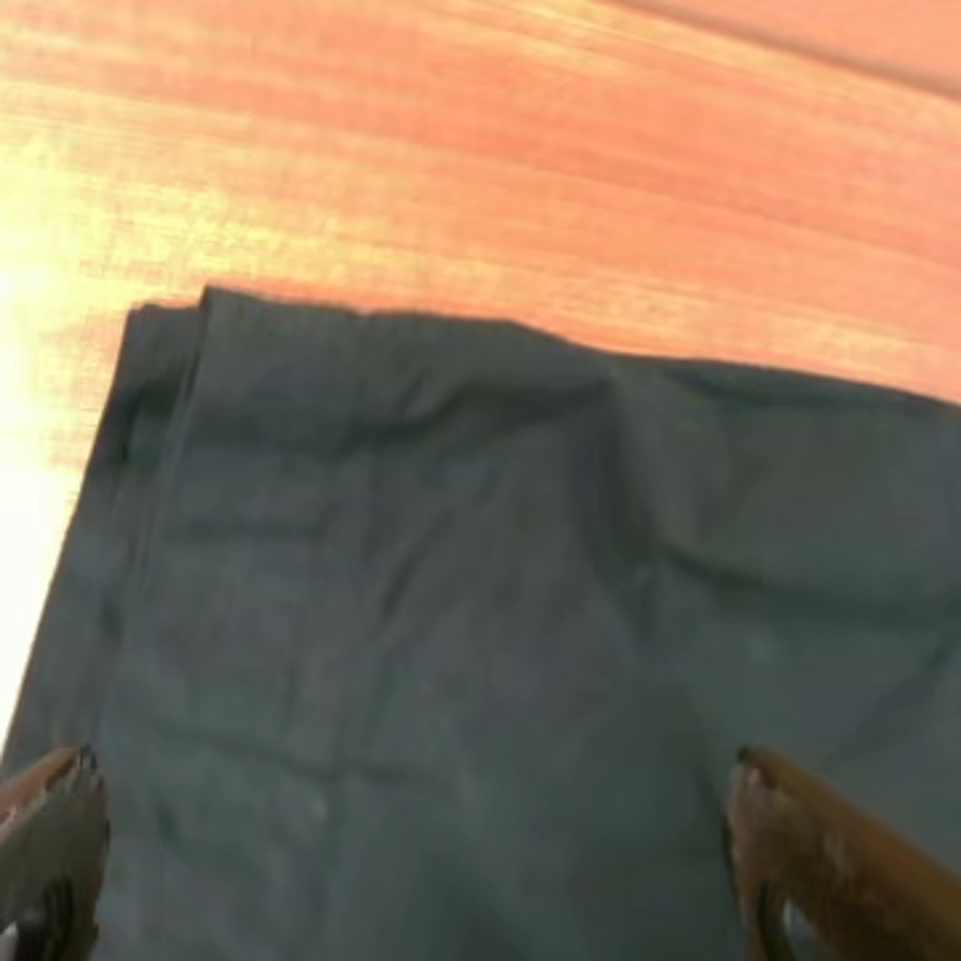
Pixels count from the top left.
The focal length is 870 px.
<question>In the direction the gripper is pointing, how far off is the black fabric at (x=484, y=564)?</question>
<answer>174 millimeters</answer>
<question>How far is the black fabric displaced sideways from the gripper fingers?</question>
<answer>right 20 millimeters</answer>
